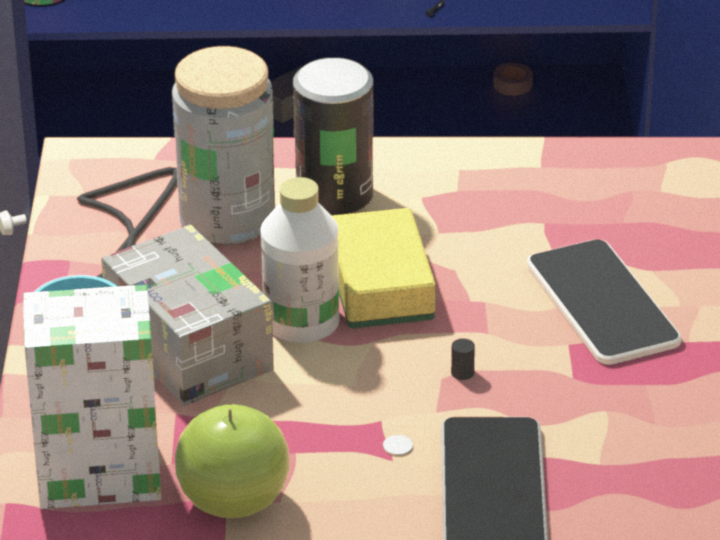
What is the distance between the cap at pixel (463,358) and the box at pixel (197,313), measured point to point? about 0.21 meters
Report the depth value at the box at pixel (197,313). about 2.15 meters
dist the sponge at pixel (383,269) to the coin at pixel (397,445)? about 0.18 meters
Check whether the distance from the camera to the sponge at pixel (383,269) is below 0.91 meters. no
Please compare the coin at pixel (397,445) and the spot at (379,44) and say which is nearer to the camera. the coin at pixel (397,445)
What is the distance between the camera and the cap at pixel (463,358)? about 2.18 meters
Am I right that the spot at (385,256) is closer to the camera than the spot at (286,135), or not? yes
